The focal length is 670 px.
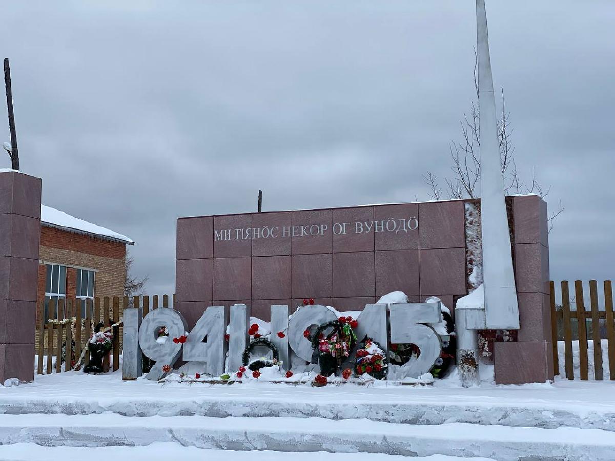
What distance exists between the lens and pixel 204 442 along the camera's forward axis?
24.7 feet

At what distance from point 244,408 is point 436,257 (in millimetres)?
5322

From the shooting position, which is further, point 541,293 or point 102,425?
point 541,293

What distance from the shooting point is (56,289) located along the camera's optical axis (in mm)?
25219

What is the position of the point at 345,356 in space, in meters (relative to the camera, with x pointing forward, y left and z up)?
(11.04, -0.63, -2.08)

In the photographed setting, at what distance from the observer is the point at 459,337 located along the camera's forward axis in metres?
11.2

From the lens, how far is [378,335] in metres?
11.1

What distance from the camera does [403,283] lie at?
482 inches

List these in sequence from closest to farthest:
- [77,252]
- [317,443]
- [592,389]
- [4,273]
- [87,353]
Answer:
[317,443], [592,389], [4,273], [87,353], [77,252]

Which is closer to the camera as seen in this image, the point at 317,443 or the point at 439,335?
the point at 317,443

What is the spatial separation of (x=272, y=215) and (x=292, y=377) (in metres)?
3.51

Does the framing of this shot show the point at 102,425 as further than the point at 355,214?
No

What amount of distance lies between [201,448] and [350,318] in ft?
14.2

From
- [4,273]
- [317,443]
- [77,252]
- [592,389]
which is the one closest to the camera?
[317,443]

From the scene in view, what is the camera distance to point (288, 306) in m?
12.2

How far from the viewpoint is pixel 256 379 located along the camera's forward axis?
37.3ft

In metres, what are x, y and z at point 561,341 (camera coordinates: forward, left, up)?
(13.84, -5.26, -2.31)

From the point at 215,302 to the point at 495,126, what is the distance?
6382 millimetres

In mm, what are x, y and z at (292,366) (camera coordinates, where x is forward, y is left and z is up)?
(11828, 259, -2408)

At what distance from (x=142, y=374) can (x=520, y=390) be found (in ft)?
23.0

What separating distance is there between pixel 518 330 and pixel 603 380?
89.0 inches

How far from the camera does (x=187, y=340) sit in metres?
12.4

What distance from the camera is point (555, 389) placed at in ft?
33.5
